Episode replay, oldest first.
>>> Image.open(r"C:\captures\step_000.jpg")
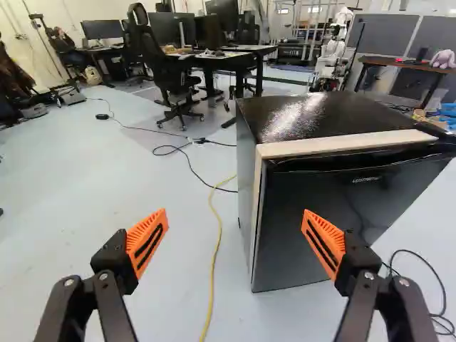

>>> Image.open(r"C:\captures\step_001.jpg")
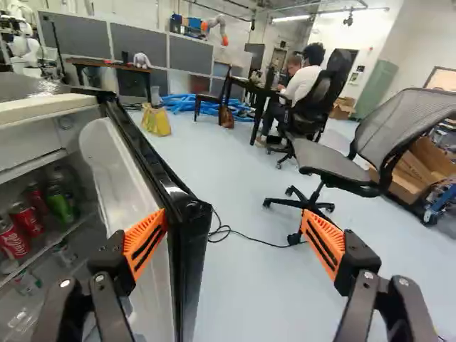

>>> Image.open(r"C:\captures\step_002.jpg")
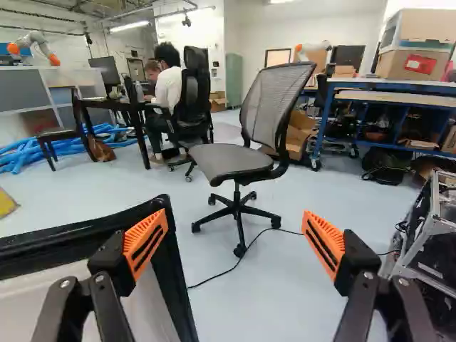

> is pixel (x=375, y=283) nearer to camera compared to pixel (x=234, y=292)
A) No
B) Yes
B
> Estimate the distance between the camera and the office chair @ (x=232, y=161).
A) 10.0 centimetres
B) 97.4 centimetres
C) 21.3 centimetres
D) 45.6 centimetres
B
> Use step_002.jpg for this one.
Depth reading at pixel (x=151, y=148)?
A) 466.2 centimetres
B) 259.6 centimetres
B
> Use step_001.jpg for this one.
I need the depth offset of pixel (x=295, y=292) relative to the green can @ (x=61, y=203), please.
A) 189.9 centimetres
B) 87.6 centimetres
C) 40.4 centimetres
C
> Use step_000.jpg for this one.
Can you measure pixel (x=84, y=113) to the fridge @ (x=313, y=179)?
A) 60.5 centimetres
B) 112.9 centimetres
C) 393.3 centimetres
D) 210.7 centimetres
C
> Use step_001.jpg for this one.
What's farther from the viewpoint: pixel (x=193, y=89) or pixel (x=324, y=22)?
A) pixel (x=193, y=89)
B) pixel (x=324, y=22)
B
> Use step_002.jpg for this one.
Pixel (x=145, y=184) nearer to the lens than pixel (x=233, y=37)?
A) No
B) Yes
B
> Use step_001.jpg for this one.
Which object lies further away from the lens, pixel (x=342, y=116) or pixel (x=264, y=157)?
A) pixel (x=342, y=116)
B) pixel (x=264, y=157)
A
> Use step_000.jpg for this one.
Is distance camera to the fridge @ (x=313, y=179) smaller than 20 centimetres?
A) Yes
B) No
B
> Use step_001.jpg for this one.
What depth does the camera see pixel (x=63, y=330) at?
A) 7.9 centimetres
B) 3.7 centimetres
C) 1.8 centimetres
A
